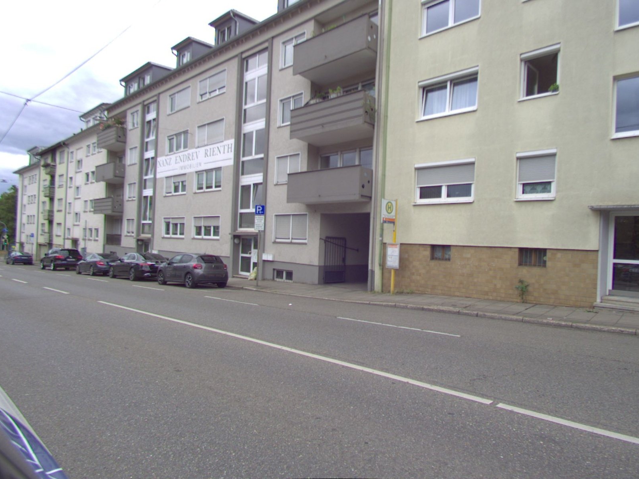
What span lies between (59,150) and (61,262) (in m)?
22.5

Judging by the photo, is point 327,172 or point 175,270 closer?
point 327,172

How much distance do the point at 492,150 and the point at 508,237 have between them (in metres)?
2.66

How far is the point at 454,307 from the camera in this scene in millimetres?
10969

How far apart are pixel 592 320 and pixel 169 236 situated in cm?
2469

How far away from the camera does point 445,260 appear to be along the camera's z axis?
520 inches

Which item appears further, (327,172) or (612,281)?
(327,172)

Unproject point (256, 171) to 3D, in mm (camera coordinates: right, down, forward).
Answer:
(-3545, -3741, 22787)

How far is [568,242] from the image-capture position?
10.5m

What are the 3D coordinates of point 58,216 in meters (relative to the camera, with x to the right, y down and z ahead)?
(-29.37, -2.51, 46.25)

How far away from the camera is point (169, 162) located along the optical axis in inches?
1085

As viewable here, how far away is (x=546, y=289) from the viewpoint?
10.9 meters

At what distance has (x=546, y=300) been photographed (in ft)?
35.7

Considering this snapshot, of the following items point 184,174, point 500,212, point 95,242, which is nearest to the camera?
point 500,212

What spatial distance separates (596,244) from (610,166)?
196cm

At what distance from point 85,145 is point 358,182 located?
119 feet

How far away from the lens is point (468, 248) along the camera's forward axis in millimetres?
12544

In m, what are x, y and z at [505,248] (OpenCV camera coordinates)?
(5.59, 0.25, 11.70)

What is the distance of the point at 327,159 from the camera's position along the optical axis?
18.9 meters

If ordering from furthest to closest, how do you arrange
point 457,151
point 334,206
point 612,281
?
point 334,206 → point 457,151 → point 612,281

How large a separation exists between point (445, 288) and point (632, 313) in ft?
16.5

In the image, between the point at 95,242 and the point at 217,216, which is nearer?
the point at 217,216

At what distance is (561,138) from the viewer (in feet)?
35.1
